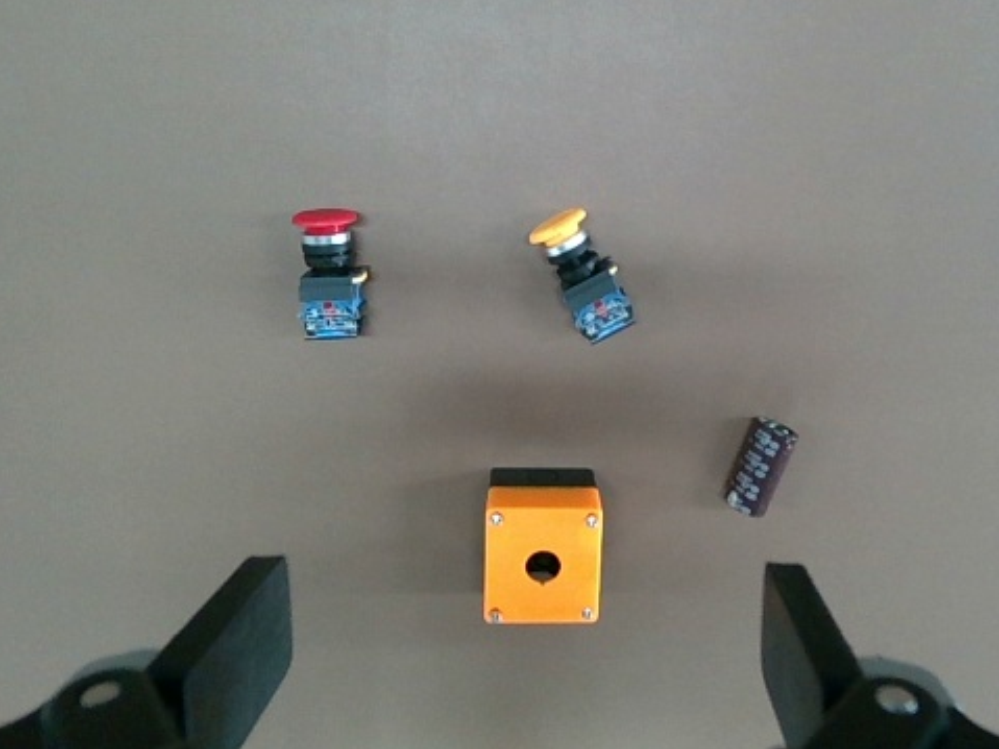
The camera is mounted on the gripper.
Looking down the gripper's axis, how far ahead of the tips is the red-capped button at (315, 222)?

That'd be 0.327 meters.

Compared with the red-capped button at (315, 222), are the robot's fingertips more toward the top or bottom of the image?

The robot's fingertips are closer to the bottom edge than the red-capped button at (315, 222).

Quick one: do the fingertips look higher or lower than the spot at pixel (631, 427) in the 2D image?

The fingertips are lower in the 2D image.

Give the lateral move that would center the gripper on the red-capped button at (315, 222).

I'd say 0.148 meters to the left.

